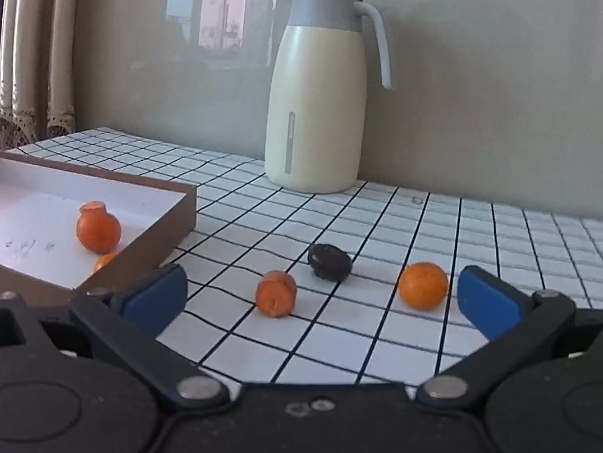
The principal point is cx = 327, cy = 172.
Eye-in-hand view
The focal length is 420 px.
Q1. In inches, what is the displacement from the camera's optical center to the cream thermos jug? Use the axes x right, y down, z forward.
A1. [-0.4, -3.6, 20.4]

